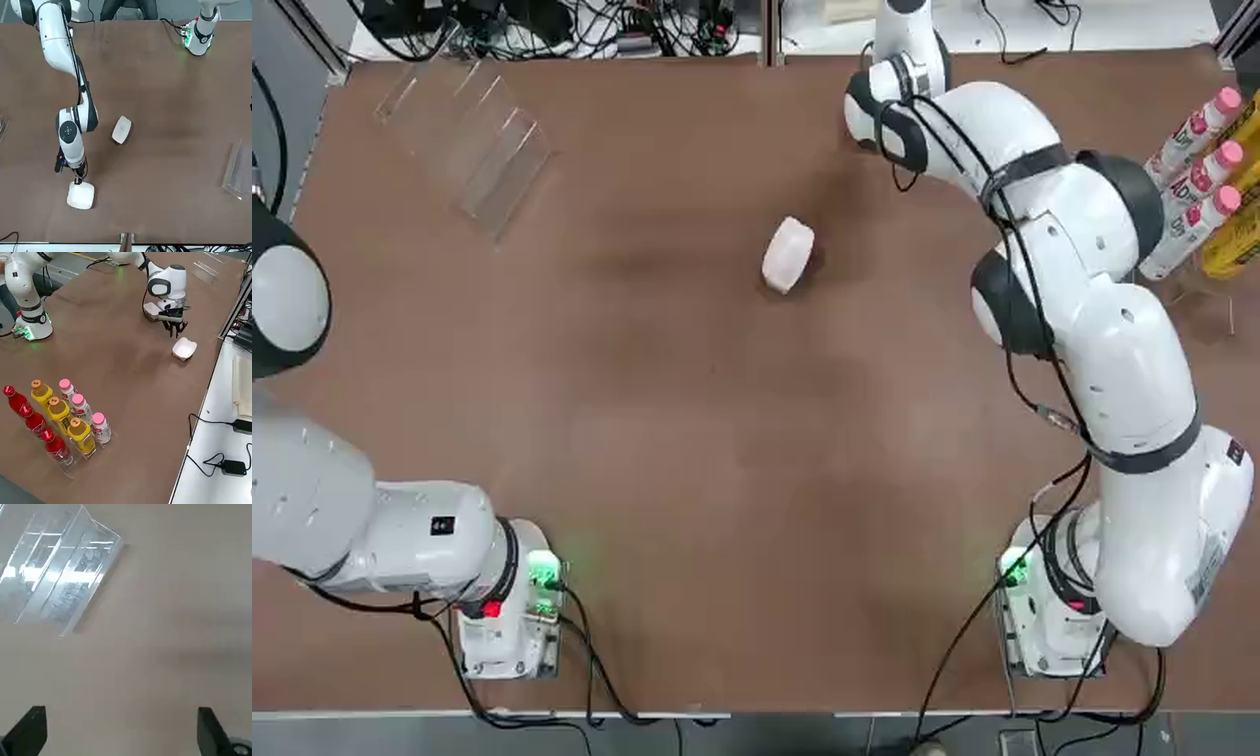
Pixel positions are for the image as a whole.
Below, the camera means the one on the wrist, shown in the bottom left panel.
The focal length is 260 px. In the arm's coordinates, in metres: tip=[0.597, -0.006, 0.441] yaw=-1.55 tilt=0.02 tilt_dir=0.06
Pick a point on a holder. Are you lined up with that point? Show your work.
Holder: at (30, 581)
Going straight down, the gripper lands at: (137, 630)
Offset right in the picture ≈ -0.188 m
Offset up in the picture ≈ 0.102 m
Picture right, in the arm's axes = (cos(yaw), sin(yaw)) = (cos(-1.55), sin(-1.55)) = (0.021, -1.000)
Picture up, in the arm's axes = (-sin(yaw), cos(yaw)) = (1.000, 0.021)
Move = offset right · picture right + offset up · picture up = -0.188 · (0.021, -1.000) + 0.102 · (1.000, 0.021) = (0.098, 0.190) m
New position = tip + move = (0.597, -0.006) + (0.098, 0.190) = (0.695, 0.184) m
Distance to move = √(0.098² + 0.190²) = 0.214 m
Lined up (within 0.02 m)? 0.214 ≥ 0.02, so no
